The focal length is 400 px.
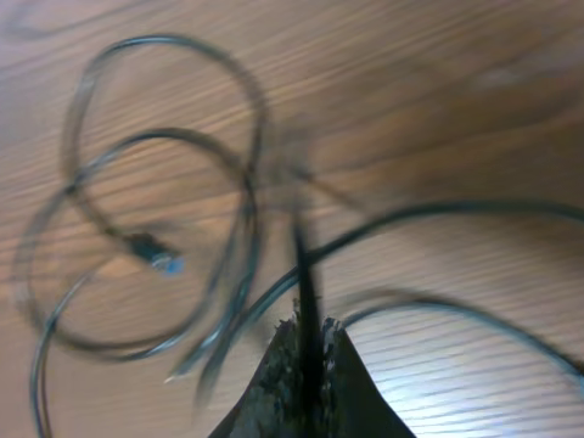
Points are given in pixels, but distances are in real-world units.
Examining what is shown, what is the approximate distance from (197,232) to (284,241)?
6.1cm

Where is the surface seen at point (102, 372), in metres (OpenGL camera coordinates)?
(-0.129, -0.105, -0.273)

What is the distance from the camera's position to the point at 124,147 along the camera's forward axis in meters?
0.295

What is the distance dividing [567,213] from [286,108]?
6.70 inches

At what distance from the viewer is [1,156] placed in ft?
1.109

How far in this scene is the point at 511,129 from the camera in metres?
0.209

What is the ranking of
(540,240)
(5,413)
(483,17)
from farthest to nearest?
(5,413) → (483,17) → (540,240)

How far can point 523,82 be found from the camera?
8.28 inches

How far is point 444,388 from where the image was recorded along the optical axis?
0.663 ft

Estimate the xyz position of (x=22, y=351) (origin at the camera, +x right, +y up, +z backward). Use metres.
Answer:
(-0.201, -0.099, -0.299)

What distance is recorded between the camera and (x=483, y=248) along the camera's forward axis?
0.205m

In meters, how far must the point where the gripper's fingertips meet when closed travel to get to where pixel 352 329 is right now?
0.134

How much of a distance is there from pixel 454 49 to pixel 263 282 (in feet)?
0.587

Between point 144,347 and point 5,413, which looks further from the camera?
point 5,413

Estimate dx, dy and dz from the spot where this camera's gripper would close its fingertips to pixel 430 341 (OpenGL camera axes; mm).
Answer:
(71, -31, -113)

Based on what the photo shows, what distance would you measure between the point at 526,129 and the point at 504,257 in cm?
7.0

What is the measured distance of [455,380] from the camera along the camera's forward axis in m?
0.201

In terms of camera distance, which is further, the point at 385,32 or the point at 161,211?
the point at 161,211

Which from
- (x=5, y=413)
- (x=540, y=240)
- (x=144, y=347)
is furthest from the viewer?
(x=5, y=413)

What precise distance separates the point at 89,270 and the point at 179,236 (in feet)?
0.257

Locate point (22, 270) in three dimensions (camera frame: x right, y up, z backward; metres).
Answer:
(-0.209, -0.040, -0.311)

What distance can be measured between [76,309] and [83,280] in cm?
2.1

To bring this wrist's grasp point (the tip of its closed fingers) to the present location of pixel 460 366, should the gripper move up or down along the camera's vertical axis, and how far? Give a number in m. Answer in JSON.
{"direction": "down", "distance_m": 0.042}

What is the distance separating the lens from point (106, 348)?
27.5 cm

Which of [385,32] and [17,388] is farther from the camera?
[17,388]

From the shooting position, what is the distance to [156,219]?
0.907 ft

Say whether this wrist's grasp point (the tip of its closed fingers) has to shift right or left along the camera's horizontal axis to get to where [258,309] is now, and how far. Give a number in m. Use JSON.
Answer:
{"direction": "left", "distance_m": 0.023}
